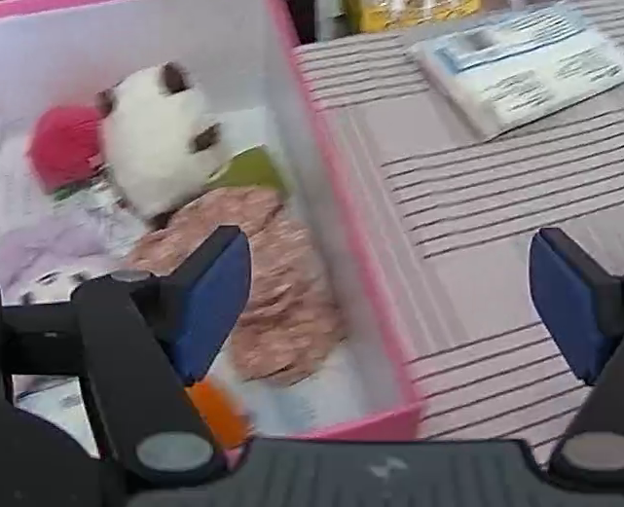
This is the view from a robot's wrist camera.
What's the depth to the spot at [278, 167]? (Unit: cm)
39.6cm

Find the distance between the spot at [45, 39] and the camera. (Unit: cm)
40.3cm

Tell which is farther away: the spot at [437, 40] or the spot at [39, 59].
the spot at [437, 40]

